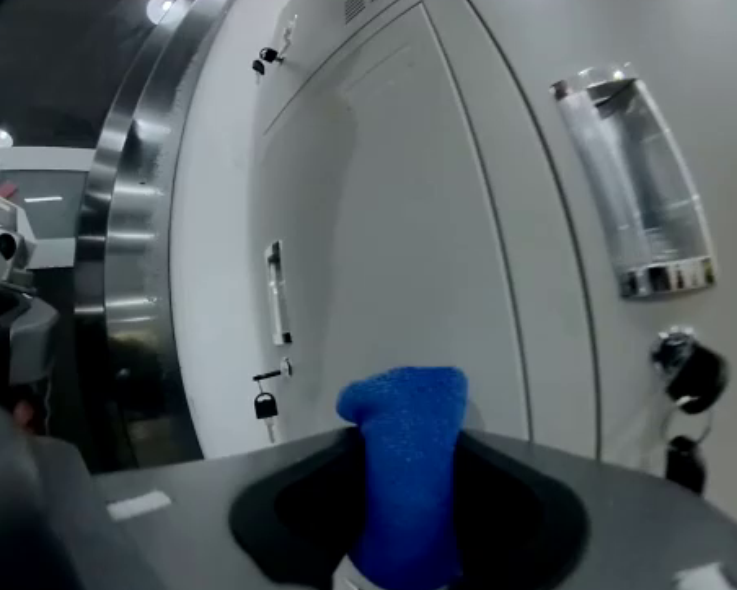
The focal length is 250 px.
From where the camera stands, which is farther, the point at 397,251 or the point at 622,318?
the point at 397,251

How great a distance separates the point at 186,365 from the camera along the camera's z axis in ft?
0.885

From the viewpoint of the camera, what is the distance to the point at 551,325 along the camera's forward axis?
7.9cm

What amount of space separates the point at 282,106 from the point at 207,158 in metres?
0.147

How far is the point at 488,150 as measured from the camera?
97mm

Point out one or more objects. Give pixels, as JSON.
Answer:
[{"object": "keyed lock", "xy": [690, 372]}, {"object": "clear handle", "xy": [635, 181]}]

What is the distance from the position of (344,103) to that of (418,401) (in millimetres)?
227

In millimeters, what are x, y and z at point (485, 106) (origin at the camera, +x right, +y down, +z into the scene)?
(54, -94, 97)

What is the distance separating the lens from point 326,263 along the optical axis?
194 millimetres

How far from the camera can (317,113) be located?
0.214 meters

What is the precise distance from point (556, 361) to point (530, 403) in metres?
0.022

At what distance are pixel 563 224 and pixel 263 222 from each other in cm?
30.9

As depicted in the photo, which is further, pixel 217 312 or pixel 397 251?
pixel 217 312

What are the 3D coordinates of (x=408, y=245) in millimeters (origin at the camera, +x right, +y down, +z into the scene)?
(22, -28, 133)

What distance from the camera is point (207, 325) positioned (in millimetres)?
298

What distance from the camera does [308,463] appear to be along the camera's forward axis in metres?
0.062

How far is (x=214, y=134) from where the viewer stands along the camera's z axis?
337 mm

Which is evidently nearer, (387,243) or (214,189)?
(387,243)
